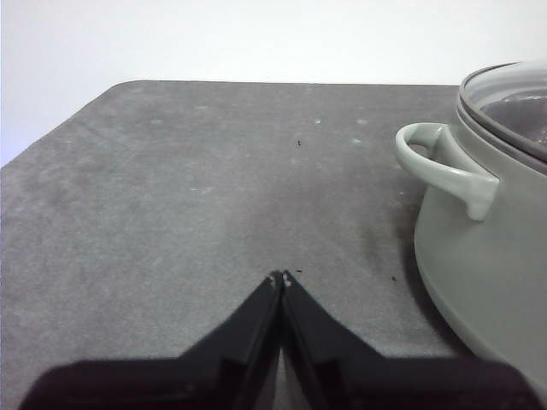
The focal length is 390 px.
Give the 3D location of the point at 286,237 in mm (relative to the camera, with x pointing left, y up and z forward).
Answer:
(-6, -29, 347)

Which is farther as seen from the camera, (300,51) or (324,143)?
(300,51)

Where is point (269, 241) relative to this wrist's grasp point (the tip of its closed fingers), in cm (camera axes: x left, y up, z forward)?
(0.9, -0.5, 21.0)

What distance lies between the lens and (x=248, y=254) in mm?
328

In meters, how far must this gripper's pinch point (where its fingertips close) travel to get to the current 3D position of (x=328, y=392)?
0.070

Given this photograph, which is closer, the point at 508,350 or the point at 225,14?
the point at 508,350

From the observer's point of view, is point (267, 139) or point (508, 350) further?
point (267, 139)

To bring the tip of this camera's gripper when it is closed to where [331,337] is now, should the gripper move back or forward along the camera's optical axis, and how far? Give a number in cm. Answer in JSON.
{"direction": "back", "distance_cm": 4.6}

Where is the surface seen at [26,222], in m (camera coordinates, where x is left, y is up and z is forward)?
(0.236, -0.016, 0.363)

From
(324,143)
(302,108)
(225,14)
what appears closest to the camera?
(324,143)

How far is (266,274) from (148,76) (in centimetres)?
59.1

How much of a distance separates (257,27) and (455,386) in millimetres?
745

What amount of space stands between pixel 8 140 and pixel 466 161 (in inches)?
35.47

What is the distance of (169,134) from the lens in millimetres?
539

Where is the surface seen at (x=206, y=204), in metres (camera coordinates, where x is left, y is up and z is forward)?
(0.074, 0.001, 0.391)

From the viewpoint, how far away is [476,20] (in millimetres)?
707

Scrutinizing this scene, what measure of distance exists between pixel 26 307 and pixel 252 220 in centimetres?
18.8

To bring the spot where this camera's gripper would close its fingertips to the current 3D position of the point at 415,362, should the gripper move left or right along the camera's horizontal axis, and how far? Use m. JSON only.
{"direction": "right", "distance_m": 0.020}

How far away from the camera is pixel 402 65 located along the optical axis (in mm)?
749

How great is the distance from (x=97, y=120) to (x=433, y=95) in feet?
1.836

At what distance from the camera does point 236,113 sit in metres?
0.613

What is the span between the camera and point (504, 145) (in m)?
0.187

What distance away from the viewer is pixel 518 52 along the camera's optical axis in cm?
74.1

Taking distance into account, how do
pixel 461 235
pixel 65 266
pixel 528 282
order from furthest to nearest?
pixel 65 266 → pixel 461 235 → pixel 528 282

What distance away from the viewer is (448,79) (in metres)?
0.767

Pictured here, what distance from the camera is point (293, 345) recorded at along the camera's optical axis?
3.77 inches

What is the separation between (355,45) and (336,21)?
5.7cm
